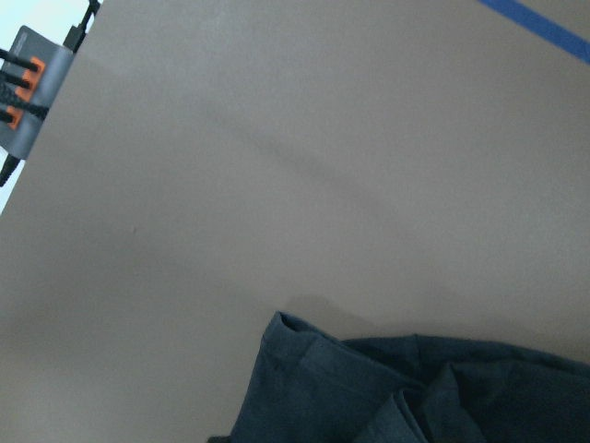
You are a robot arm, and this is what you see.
Question: Using depth, how far is the point at (190, 103) from the point at (92, 330), in cm?
Answer: That's roughly 15.1 centimeters.

Question: Is the point at (92, 330) out past 60 centimeters from the camera?
Answer: No

Question: Find the distance between the point at (93, 156) and the point at (502, 48). Use cm.
Answer: Roughly 24.0 centimeters.

Question: the camera and the point at (502, 48) less than 12 centimeters apart?
Answer: No

